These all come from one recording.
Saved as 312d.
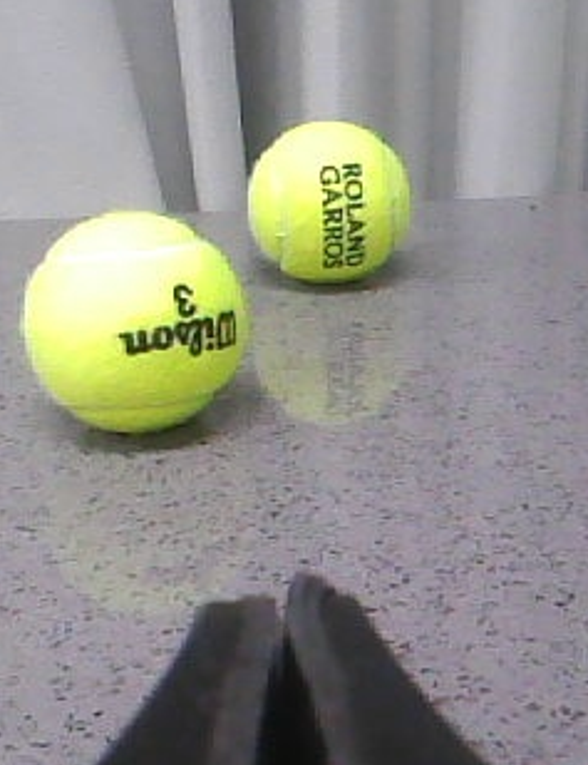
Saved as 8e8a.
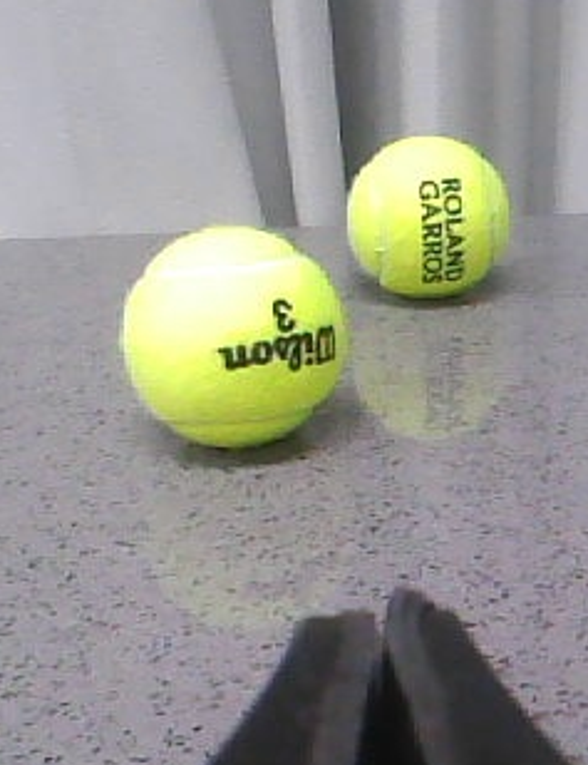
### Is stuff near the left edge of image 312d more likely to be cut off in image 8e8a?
no

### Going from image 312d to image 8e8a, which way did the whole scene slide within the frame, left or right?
right

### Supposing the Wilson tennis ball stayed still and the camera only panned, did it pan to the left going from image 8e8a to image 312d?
no

